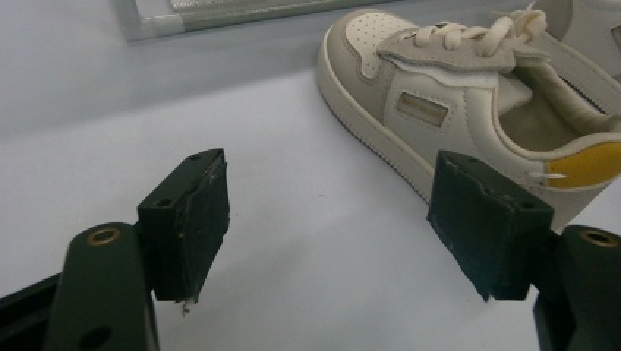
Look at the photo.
How far does the camera sit from pixel 30,129?
Roughly 15.4cm.
How far does the camera sit from pixel 394,218?
Roughly 16.1cm.
How far does the camera sit from pixel 43,331?
Roughly 6.1cm.
How far does the camera sit from pixel 60,185?
Roughly 14.2cm.
How far does the camera sit from pixel 418,48?
Roughly 14.6cm.
How far does the camera sit from pixel 185,211?
Roughly 7.4cm.
Judge whether pixel 153,180 lies more than 8.7cm away from the camera. Write 1 for yes and 0 for no.
1
